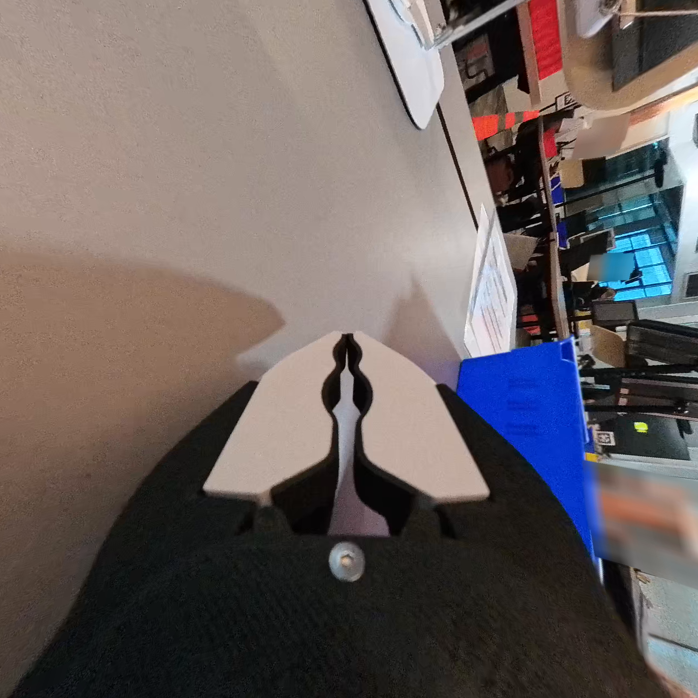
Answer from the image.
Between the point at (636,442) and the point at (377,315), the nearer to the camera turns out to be the point at (377,315).
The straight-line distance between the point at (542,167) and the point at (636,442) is 4293 mm.
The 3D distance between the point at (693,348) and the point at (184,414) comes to 1111 mm.
